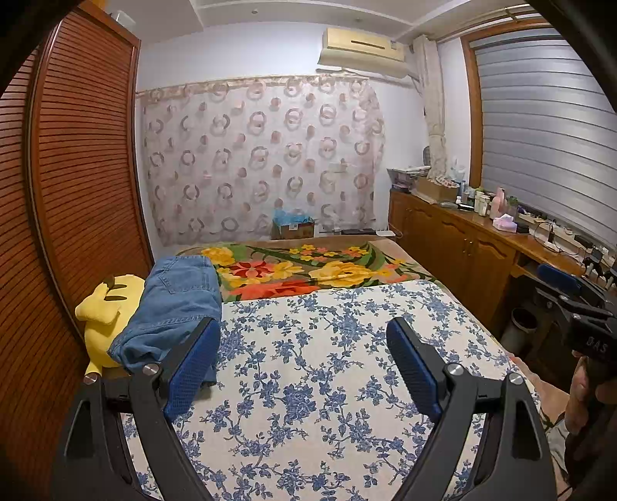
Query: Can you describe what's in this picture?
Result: A bedroom seen past a pair of black and blue gripper fingers, with floral bedding, folded denim, a yellow plush toy, a slatted wooden wardrobe and a cluttered wooden counter by the window.
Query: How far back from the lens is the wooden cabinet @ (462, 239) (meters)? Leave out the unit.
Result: 1.31
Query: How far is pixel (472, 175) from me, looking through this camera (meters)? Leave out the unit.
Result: 1.47
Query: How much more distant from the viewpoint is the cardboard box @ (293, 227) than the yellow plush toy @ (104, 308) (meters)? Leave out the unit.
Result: 1.44
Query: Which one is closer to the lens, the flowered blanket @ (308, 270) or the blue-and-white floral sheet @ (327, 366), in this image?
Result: blue-and-white floral sheet
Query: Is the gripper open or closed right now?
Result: It's open.
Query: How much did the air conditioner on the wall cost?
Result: Can't tell from the photo.
